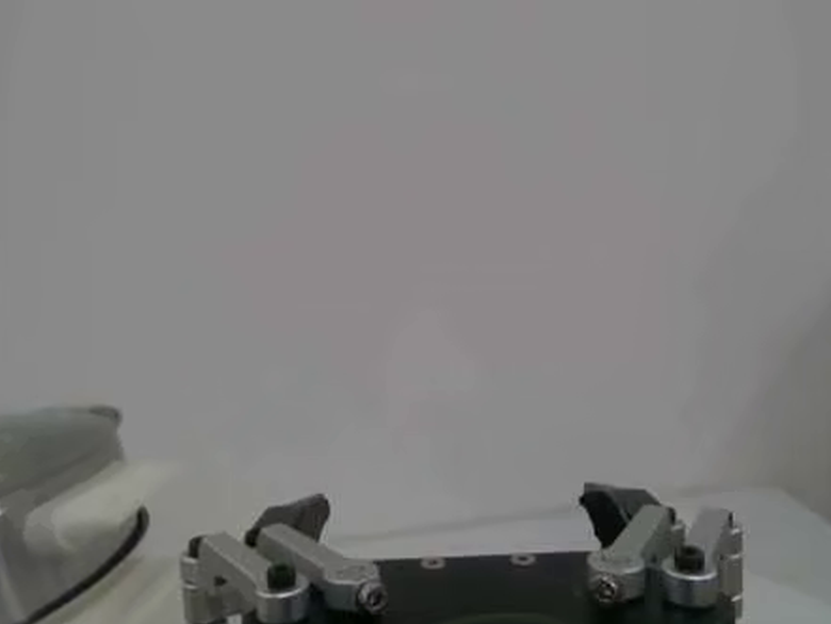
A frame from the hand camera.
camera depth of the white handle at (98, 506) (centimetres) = 33.0
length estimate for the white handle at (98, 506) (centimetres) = 9.0
